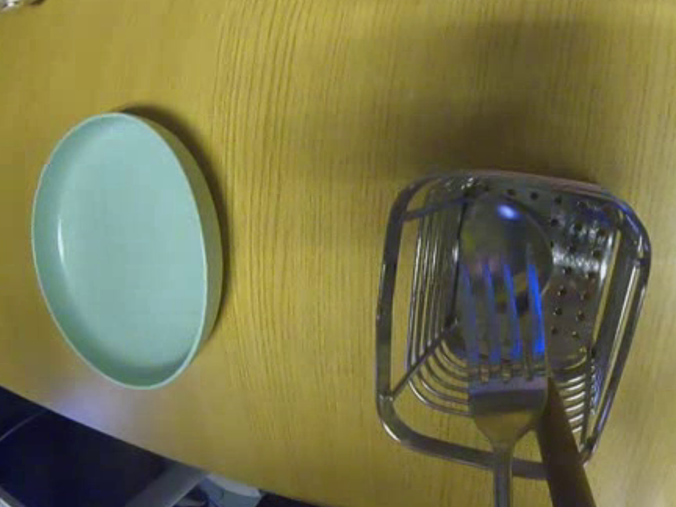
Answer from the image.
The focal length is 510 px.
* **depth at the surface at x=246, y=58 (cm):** 29
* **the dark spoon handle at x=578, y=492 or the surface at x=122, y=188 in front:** dark spoon handle at x=578, y=492
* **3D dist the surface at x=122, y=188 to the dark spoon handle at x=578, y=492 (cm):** 35
